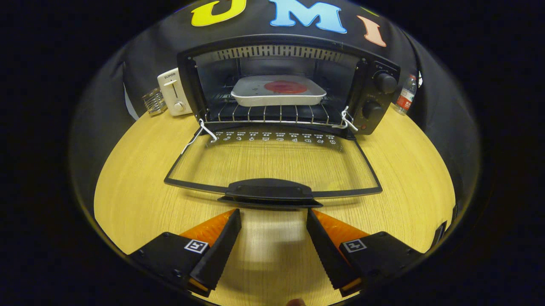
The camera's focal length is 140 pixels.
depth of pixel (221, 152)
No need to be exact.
18cm
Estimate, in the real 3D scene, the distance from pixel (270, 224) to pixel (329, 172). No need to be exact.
10cm
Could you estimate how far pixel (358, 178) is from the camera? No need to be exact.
16cm
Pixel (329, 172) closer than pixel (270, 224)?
no
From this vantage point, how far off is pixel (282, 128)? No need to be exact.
22cm
